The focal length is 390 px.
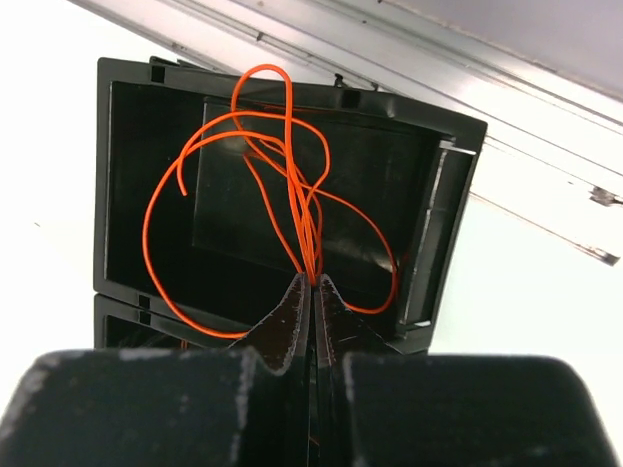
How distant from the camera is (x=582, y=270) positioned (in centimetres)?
20.7

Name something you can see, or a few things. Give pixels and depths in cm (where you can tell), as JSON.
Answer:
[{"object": "black tray", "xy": [453, 195], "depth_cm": 18.4}, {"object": "bright orange cable", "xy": [282, 167]}]

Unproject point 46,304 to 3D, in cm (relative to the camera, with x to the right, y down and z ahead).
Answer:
(-23.0, 6.2, 33.8)

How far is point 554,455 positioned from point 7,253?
1.384ft

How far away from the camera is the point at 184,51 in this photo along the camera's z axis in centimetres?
26.7

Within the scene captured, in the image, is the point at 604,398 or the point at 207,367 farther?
the point at 604,398

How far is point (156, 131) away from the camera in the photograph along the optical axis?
21.5 cm

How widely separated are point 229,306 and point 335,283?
0.075 meters

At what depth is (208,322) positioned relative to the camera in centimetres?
19.0

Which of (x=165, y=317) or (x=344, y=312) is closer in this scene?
(x=344, y=312)

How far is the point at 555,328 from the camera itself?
0.216 m

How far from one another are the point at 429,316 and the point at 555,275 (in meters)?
0.077

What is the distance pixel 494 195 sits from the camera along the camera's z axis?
8.86 inches

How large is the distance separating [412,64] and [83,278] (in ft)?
0.971

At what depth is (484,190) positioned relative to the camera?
0.741 ft

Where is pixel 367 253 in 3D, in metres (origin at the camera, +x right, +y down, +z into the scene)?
(0.034, 0.012, 0.238)

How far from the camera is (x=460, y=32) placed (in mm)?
236

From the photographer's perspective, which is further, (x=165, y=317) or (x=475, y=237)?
(x=475, y=237)
